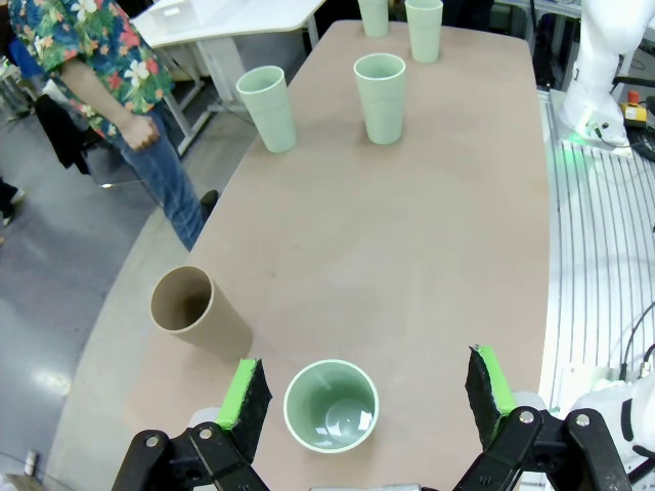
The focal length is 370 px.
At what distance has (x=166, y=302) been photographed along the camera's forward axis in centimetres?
43.0

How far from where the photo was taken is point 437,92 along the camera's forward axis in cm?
76.5

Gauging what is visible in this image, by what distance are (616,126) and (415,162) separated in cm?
65.4

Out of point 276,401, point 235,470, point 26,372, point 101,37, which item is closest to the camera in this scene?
point 235,470

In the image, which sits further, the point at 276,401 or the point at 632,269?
the point at 632,269

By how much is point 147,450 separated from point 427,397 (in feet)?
1.430

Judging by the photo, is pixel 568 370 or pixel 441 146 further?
pixel 441 146

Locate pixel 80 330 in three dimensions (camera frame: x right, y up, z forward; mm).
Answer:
(-1347, -419, 1655)

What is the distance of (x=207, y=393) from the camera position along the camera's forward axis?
50.1 cm

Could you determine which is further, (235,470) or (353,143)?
(353,143)

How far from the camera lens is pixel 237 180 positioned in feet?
2.329

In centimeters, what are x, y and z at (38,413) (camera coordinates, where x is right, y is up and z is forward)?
(-159.5, -87.8, 142.8)

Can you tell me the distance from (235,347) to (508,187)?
0.523 meters

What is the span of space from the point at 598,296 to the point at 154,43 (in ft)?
5.635

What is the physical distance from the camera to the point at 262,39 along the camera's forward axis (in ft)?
7.055

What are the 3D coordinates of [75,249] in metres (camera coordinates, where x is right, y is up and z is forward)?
(-1.620, 0.026, 1.972)

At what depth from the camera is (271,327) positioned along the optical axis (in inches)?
21.28

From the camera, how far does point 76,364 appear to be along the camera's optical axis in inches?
61.23

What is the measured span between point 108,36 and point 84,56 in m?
0.108

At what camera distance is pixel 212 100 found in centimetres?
247.5

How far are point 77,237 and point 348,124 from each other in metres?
2.111

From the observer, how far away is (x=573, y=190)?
2.430ft

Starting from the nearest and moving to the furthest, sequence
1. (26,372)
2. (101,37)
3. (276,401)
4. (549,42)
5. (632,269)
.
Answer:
(276,401) → (632,269) → (101,37) → (26,372) → (549,42)
